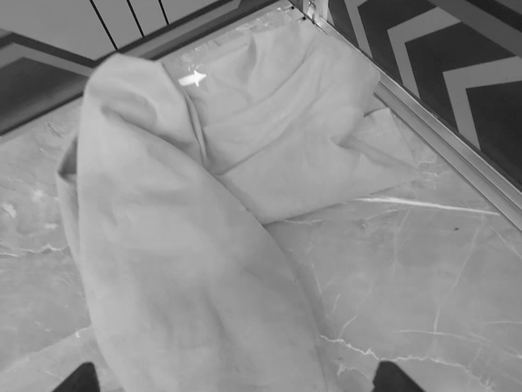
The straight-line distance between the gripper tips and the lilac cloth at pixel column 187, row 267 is 139 mm.
